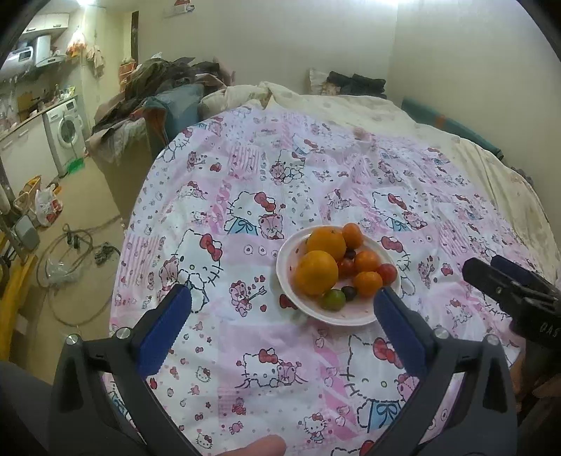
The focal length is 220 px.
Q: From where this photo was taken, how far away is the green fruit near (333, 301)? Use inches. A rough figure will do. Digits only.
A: 11
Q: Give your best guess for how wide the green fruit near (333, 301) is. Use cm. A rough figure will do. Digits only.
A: 3
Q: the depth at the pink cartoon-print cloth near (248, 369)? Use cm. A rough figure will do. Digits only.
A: 20
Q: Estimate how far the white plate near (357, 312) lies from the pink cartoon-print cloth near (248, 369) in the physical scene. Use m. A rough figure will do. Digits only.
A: 0.17
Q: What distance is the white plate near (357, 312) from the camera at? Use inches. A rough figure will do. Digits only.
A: 11
